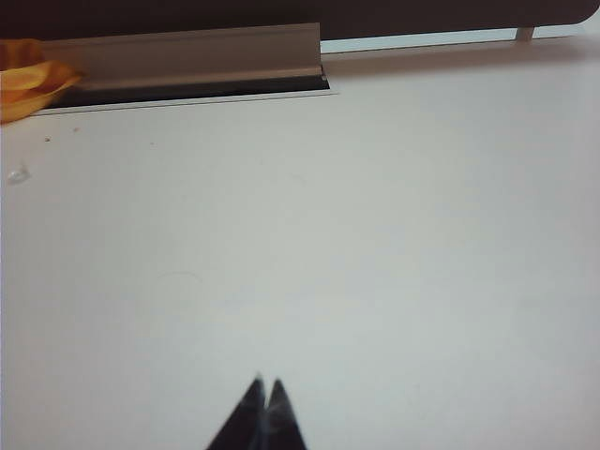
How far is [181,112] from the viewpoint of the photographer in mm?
495

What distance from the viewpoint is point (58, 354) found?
0.239m

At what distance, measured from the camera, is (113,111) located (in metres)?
0.507

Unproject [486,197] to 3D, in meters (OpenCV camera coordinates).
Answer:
(0.141, -0.023, 0.337)

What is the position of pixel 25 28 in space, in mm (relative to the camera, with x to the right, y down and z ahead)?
(-372, -261, 560)

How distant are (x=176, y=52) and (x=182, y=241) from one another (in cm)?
36.8

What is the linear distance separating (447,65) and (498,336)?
0.446 metres

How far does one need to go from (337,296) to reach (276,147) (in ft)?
0.664

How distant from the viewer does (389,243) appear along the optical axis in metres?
0.299

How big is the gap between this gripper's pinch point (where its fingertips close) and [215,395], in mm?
135

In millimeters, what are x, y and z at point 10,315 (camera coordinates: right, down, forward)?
(-183, 55, 263)

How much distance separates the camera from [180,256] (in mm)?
299

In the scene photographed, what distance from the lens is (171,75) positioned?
0.589m

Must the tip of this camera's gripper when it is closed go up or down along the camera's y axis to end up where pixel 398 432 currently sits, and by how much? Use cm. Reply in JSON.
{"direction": "down", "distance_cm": 5.7}

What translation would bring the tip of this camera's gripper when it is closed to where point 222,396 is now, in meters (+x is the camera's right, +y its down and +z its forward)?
(-0.034, 0.047, 0.120)

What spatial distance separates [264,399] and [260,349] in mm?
31

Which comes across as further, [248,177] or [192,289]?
[248,177]

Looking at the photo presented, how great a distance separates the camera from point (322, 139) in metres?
0.427

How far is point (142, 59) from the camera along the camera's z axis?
0.576m

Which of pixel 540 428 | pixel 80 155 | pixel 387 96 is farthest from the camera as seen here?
pixel 387 96

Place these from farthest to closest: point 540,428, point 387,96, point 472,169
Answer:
point 387,96, point 472,169, point 540,428

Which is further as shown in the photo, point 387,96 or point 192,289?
point 387,96

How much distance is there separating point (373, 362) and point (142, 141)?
1.112 feet

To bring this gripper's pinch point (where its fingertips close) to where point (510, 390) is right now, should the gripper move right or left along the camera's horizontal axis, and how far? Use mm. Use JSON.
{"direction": "right", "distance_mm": 108}

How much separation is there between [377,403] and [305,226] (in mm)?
145

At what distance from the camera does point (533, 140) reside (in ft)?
1.327

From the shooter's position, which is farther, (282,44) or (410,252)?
(282,44)
